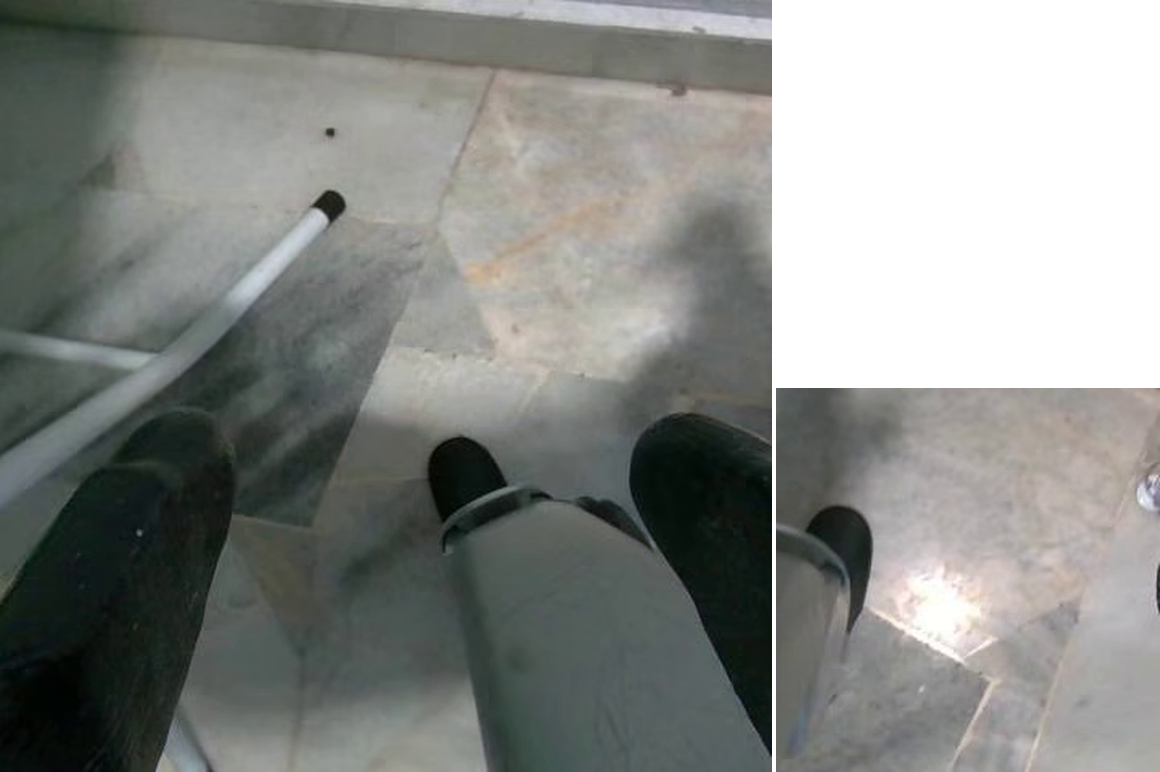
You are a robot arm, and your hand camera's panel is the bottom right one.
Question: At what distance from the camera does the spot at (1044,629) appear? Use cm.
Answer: I'd estimate 66 cm.

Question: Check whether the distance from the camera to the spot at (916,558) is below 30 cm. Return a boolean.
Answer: false

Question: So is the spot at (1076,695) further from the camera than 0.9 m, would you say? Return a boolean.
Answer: false

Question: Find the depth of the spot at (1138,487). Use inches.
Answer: Its depth is about 26 in.

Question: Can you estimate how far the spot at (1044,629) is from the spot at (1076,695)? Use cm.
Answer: Close to 7 cm.

